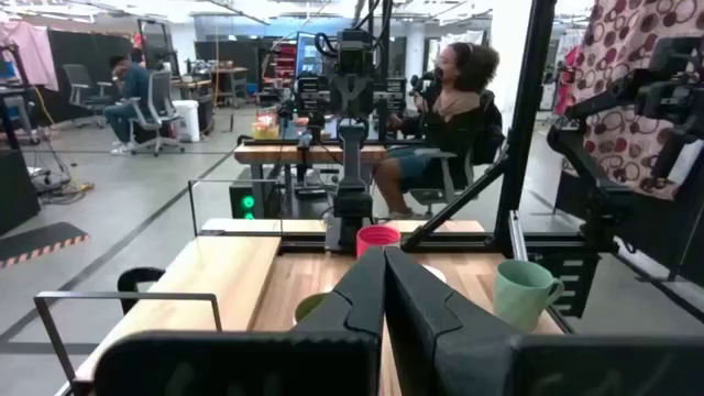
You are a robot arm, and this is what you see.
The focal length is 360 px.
Input: Which lies at the greater depth: the spot at pixel (270, 35) or the spot at pixel (91, 239)?
Output: The spot at pixel (270, 35)
Input: Depth order question: does the spot at pixel (174, 201) come after the spot at pixel (144, 43) going away from the camera? Answer yes or no.
Output: No
Input: Can you measure the spot at pixel (174, 201) to the spot at pixel (144, 43)?
Output: 265 cm
Input: how far is the spot at pixel (603, 300) from the spot at pixel (91, 239) in real life
Output: 342 cm
Input: Could you estimate how far the spot at pixel (604, 41) is from the camera?
Output: 254 cm
Input: Give the depth of the spot at pixel (477, 323) relative to the camera.
Output: 6 cm
Input: What is the distance between the camera and the spot at pixel (603, 300)?
Output: 205 cm
